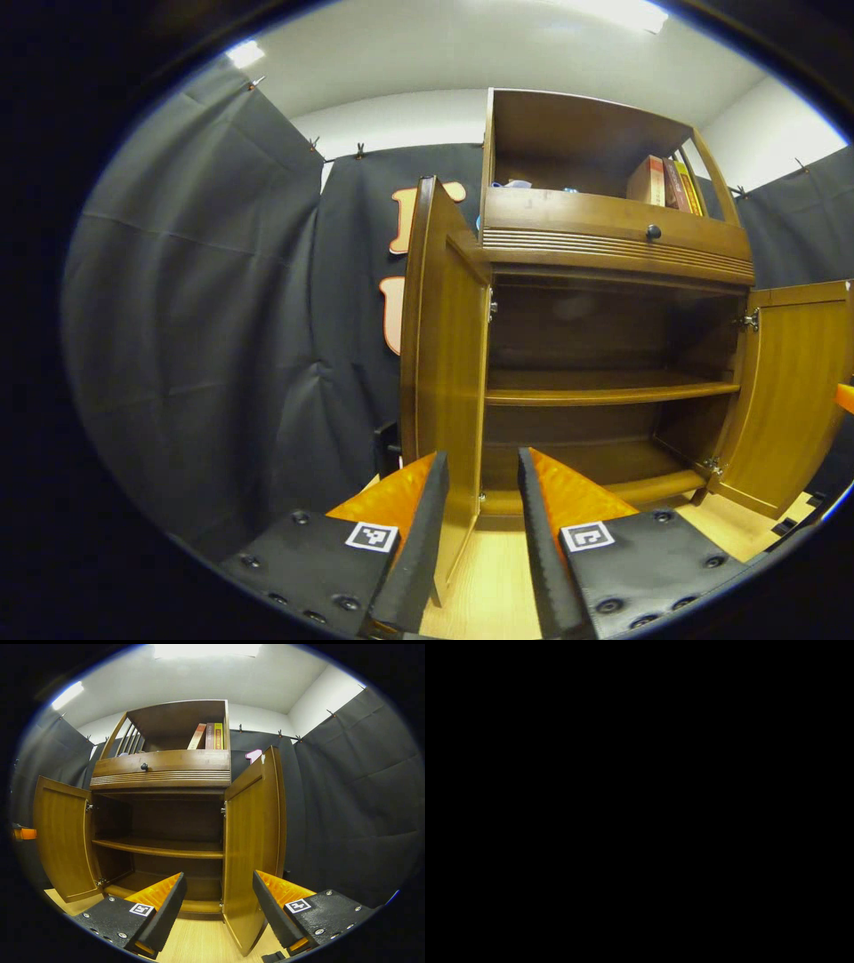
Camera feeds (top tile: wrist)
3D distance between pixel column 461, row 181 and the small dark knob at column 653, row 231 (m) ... 0.769
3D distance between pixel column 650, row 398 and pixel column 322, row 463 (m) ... 1.006
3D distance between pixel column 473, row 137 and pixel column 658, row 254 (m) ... 1.023
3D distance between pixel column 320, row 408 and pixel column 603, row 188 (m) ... 1.266
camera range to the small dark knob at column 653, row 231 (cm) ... 32.9
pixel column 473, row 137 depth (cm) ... 98.0
